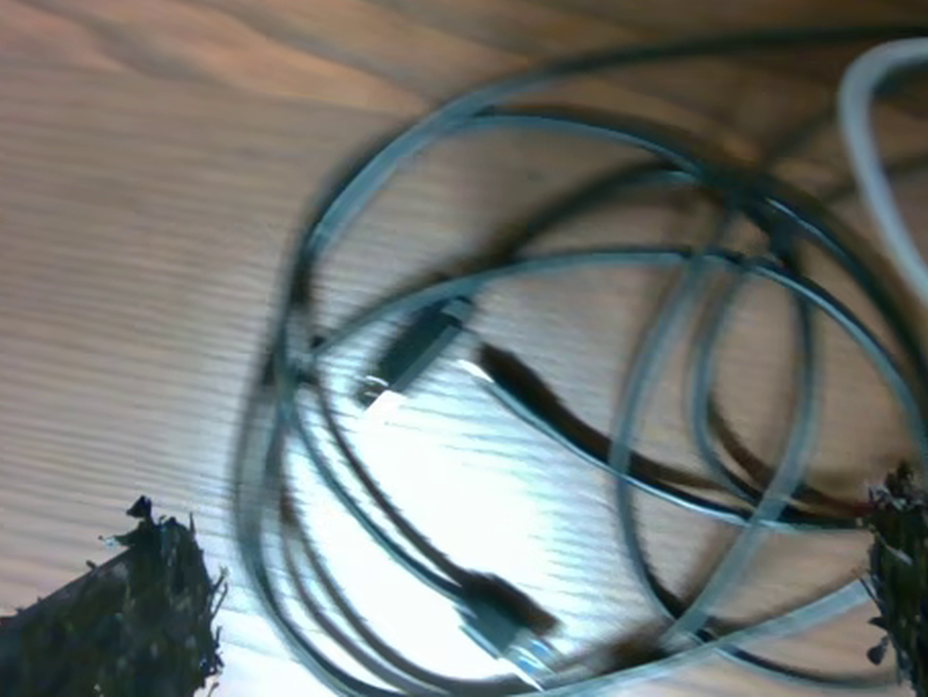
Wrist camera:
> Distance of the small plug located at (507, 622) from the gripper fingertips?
Approximately 120 mm.
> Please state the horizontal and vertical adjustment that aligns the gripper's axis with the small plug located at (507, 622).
Left: 4 mm, down: 94 mm.
